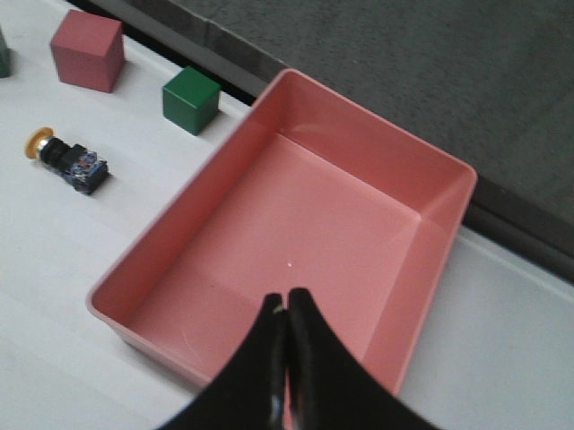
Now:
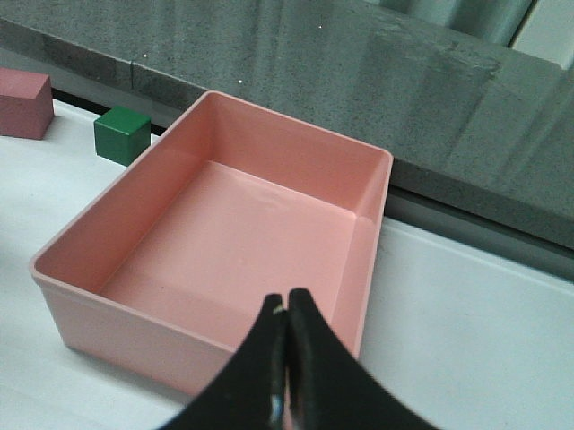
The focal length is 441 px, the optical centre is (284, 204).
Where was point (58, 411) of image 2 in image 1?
[112, 403]
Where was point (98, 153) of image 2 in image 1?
[164, 115]
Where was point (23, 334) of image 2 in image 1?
[86, 320]
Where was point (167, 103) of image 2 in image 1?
[239, 65]
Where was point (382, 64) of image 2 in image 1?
[497, 23]
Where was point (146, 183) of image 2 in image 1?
[207, 183]
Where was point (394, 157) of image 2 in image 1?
[478, 175]
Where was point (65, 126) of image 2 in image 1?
[135, 75]
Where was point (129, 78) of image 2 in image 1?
[203, 35]
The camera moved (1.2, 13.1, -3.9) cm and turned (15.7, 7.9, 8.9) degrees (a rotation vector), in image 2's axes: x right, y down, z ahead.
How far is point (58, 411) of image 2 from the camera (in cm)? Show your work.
Same point in image 1: (112, 403)
Lens distortion: small
Without the rotation = (112, 403) rotated by (-15.7, -7.9, -8.9) degrees = (46, 636)
Disparity in y = 636 − 411 = 225 px
Pixels from centre = 636 − 204 = 432 px
Depth = (focal length × move down − pixels from centre × move ahead) / disparity = (441 × 13.1 − 432 × (-3.9)) / 225 = (5777.1 − (-1684.8)) / 225 = 7461.9 / 225 = 33.2 cm
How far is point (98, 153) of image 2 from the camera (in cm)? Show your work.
Same point in image 1: (164, 115)
Lens distortion: small
Without the rotation = (164, 115) rotated by (-15.7, -7.9, -8.9) degrees = (94, 261)
Disparity in y = 261 − 153 = 108 px
Pixels from centre = 261 − 204 = 57 px
Depth = (focal length × move down − pixels from centre × move ahead) / disparity = (441 × 13.1 − 57 × (-3.9)) / 108 = (5777.1 − (-222.3)) / 108 = 5999.4 / 108 = 55.5 cm
